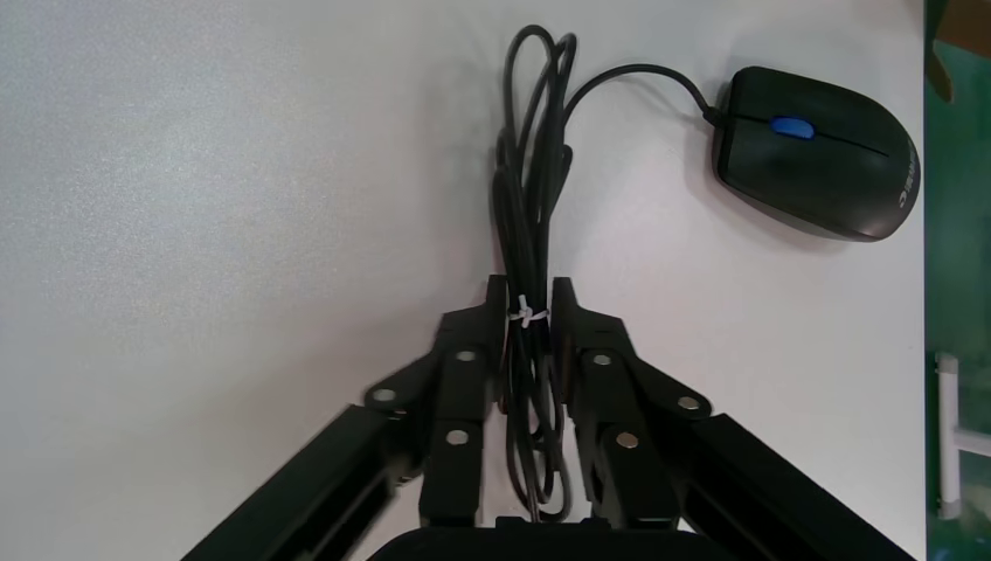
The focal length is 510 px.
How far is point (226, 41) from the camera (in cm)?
15.2
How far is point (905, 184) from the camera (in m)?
0.20
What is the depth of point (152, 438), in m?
0.15
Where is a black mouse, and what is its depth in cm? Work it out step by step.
Position in the image: (818, 153)
Edge pixels: (718, 125), (917, 189)
Size in the image = √((917 - 718)² + (189 - 125)²) = 209 px
True size ≈ 8.6 cm
Depth = focal length · true size / size in the image = 510 · 8.6 / 209 = 21.0 cm
